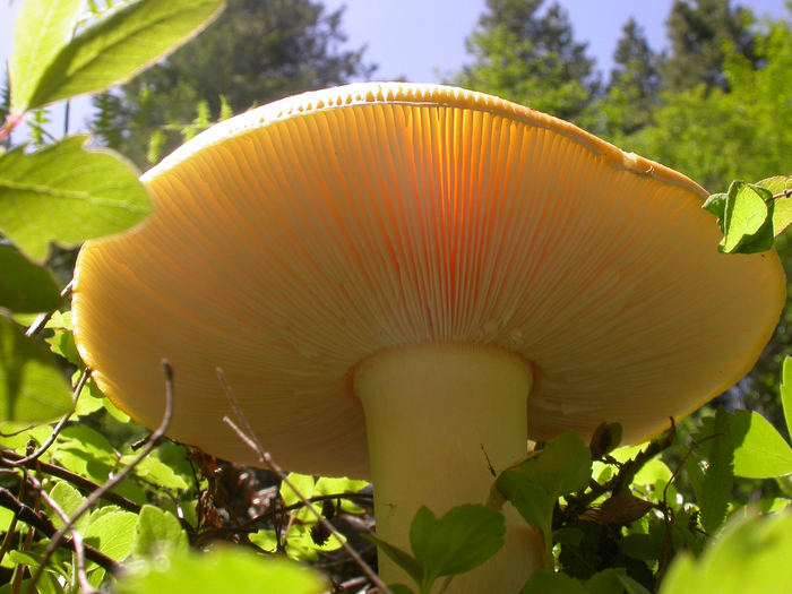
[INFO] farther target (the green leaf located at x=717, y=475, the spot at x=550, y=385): spot at x=550, y=385
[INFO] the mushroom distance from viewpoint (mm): 206
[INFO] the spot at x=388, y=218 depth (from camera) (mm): 187
